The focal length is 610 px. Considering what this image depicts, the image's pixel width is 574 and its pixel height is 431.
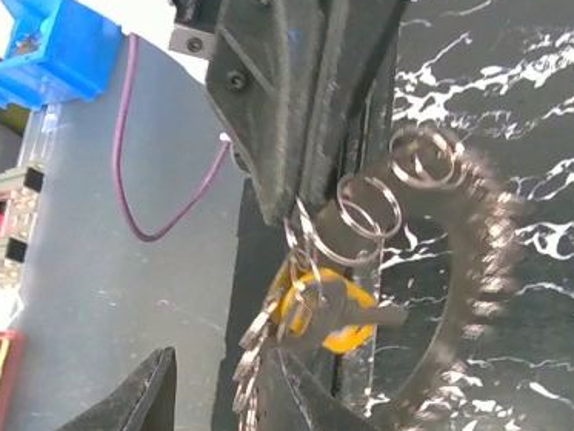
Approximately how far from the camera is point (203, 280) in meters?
0.613

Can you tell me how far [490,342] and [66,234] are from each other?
556mm

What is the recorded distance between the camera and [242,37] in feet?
0.684

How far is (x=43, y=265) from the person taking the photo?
784mm

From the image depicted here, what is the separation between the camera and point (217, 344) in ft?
1.881

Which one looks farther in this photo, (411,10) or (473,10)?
(411,10)

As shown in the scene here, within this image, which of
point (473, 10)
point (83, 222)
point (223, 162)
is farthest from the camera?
point (83, 222)

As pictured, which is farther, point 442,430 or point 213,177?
point 213,177

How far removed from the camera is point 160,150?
0.732 m

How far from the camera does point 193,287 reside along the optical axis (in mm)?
618

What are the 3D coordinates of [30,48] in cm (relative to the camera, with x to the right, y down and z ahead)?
(-39.5, -25.7, 92.1)

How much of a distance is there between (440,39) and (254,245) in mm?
250

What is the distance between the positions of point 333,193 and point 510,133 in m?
0.366

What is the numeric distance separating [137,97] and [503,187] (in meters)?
0.500

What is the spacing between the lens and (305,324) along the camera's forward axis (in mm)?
163

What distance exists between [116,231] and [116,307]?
0.100m

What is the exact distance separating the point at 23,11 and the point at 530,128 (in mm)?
781

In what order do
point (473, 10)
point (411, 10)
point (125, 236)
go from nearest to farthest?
point (473, 10) → point (411, 10) → point (125, 236)

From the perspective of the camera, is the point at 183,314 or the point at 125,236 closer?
the point at 183,314

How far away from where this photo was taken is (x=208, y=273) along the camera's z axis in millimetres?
614

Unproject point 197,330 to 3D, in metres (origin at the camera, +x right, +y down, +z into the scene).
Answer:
(-0.090, 0.115, 0.593)

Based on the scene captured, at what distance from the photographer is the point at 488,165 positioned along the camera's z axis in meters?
0.495

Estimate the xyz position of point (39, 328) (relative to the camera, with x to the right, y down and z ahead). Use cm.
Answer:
(-31.9, 14.4, 74.1)
